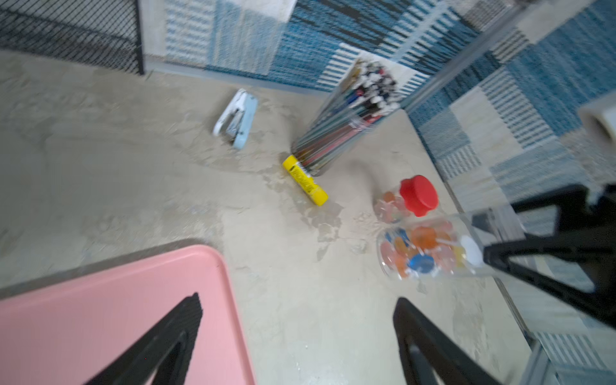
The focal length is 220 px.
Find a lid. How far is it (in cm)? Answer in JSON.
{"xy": [418, 191], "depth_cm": 38.0}
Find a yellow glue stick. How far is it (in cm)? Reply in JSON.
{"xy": [292, 165], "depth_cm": 36.9}
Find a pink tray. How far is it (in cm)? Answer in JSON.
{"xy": [69, 325], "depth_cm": 18.7}
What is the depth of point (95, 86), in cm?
28.2
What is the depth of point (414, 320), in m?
0.080
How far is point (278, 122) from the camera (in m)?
0.417
